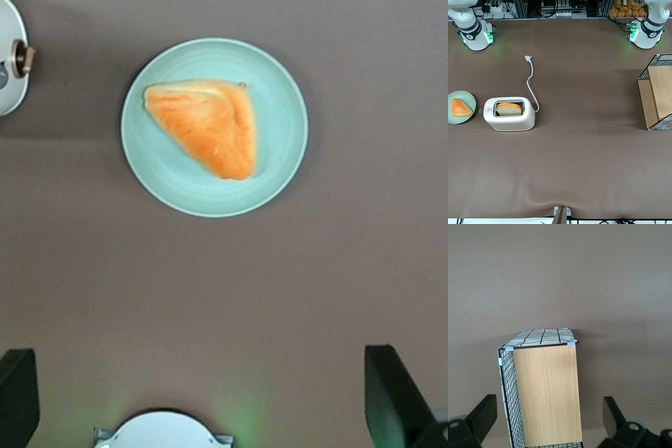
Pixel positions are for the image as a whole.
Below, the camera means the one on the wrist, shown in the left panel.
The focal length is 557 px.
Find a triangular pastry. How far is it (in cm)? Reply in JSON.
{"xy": [208, 125], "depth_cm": 56.5}
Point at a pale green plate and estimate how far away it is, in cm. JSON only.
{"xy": [281, 166], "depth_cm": 61.3}
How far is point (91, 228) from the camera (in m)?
0.649
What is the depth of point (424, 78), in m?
0.602
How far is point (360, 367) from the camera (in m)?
0.718
